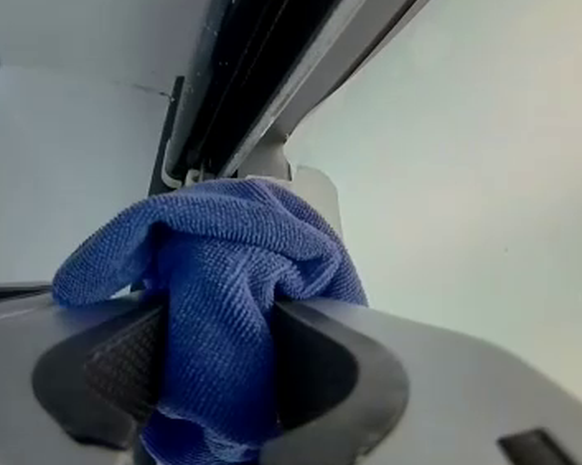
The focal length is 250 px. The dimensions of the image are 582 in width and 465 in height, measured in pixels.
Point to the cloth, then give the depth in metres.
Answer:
[215, 287], 0.087 metres

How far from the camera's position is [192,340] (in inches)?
3.43

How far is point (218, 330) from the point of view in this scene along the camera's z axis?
8.9 cm

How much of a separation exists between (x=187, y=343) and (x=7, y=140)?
0.974 feet

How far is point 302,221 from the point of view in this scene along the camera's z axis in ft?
0.340

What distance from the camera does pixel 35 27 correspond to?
4.42 inches

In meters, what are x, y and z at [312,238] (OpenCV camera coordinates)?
(0.009, 0.002, 0.103)

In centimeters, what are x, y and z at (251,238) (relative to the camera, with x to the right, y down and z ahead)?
(-1.4, 0.2, 9.2)

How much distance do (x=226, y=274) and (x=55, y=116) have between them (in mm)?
294

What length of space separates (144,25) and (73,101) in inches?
5.30

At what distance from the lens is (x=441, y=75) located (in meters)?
0.105

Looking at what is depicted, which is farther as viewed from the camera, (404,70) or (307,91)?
(307,91)

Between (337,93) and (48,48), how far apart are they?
0.326 meters

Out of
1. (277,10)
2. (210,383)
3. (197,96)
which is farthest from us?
(197,96)

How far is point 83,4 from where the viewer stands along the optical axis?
116 millimetres

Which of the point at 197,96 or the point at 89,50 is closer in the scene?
the point at 197,96

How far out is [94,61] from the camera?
7.28 inches

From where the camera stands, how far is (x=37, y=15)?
0.102m
